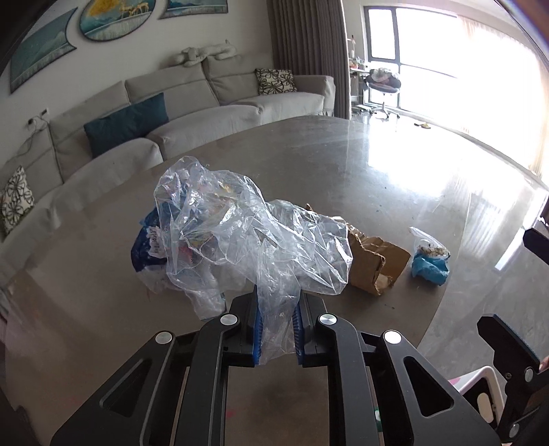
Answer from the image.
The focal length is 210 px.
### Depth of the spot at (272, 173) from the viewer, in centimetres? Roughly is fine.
38

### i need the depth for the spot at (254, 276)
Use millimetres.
94

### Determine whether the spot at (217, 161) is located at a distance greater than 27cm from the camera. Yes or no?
Yes

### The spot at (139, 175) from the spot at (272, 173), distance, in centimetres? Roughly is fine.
40

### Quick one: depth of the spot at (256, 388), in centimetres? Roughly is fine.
13

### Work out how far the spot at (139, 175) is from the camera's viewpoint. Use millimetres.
490

